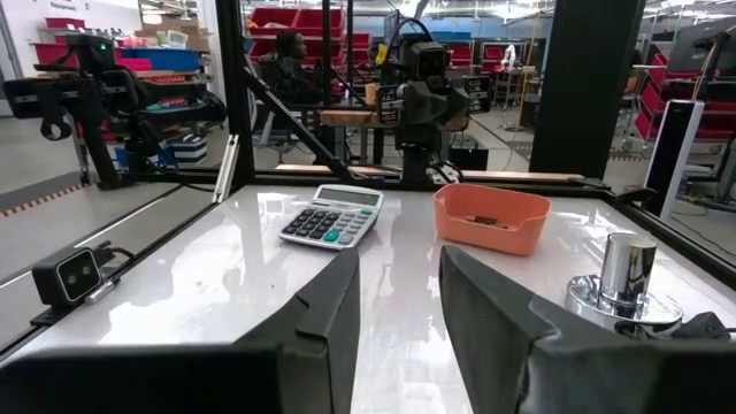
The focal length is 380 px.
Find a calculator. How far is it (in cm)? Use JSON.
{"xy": [334, 215], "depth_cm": 58.3}
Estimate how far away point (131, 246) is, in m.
0.537
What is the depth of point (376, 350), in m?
0.340
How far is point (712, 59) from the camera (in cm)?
321.5
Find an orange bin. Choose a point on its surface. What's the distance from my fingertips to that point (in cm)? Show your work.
Where the fingertips would meet: pixel (404, 271), depth ~ 10.9 cm
Orange bin: pixel (489, 237), depth ~ 51.3 cm
Forward = object depth - fingertip depth = 51.3 - 10.9 = 40.4 cm
Right of the fingertips ~ 15.6 cm
Down from the fingertips ~ 2.2 cm
Straight-line distance = sqrt(forward**2 + right**2 + down**2) = sqrt(40.4**2 + 15.6**2 + 2.2**2) = 43.4 cm
